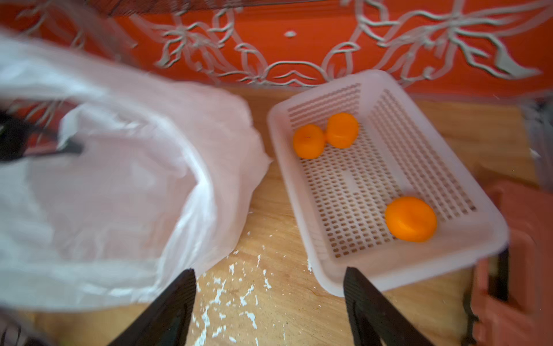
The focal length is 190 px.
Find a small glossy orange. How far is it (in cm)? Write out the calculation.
Position in the image: (342, 126)
Endpoints: (326, 128), (358, 132)
Span in the image = √((358 - 326)² + (132 - 128)²) = 32 px
Real span ≈ 6.6 cm
Depth = focal length · real span / span in the image = 190 · 6.6 / 32 = 39.2 cm
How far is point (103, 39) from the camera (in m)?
0.65
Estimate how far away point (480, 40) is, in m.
0.39
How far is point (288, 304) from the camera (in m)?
0.35
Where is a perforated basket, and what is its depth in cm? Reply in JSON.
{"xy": [400, 160], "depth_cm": 40.0}
